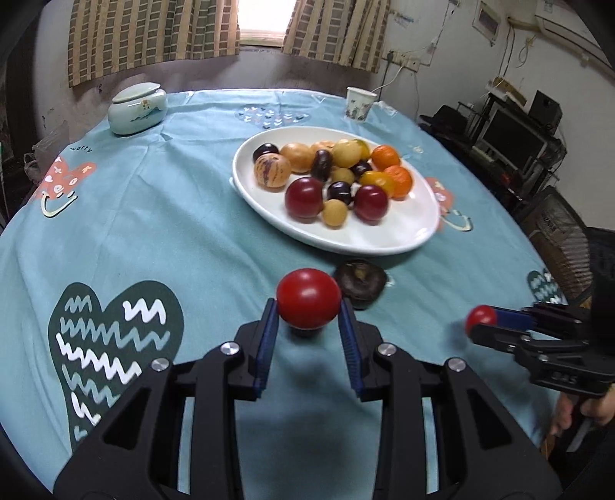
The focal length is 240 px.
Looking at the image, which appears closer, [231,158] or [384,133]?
[231,158]

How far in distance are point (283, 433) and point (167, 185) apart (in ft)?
0.918

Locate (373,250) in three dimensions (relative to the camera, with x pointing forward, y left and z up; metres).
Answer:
(0.188, -0.054, -0.005)

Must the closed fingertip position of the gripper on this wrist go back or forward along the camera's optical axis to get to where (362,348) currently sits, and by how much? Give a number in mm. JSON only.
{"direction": "back", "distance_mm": 51}

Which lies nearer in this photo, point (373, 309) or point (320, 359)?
point (320, 359)

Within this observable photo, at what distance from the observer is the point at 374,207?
0.234 metres

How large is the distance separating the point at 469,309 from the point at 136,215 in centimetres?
37.6

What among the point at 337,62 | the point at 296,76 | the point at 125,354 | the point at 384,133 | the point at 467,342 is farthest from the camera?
the point at 296,76

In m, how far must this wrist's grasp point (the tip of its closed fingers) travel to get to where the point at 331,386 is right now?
0.066

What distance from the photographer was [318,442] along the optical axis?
4.41 inches

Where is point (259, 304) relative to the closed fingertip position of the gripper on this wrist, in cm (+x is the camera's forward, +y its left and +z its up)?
(4.4, 3.7, -1.1)

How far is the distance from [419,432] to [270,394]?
117mm

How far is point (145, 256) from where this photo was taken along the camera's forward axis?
17.9cm

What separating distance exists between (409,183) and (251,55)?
1.011 meters

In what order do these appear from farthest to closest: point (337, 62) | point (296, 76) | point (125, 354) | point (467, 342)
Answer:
point (296, 76) → point (337, 62) → point (467, 342) → point (125, 354)

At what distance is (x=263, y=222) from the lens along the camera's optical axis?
231 mm

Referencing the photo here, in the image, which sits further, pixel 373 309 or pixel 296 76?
pixel 296 76

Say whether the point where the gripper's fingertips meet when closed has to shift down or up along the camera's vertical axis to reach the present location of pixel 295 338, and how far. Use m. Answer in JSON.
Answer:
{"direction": "down", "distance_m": 0.033}

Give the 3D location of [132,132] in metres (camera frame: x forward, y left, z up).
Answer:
(0.326, 0.340, 0.217)

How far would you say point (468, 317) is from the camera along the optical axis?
15.5cm

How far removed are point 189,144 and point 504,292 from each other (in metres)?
0.509

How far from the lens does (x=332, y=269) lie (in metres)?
0.209

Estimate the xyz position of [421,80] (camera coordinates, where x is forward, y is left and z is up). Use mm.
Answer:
(1013, -665, 954)

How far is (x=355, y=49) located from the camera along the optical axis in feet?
2.501

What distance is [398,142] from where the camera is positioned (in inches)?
18.34

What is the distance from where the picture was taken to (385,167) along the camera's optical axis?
1.003 feet

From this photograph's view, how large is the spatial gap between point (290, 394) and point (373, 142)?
360 millimetres
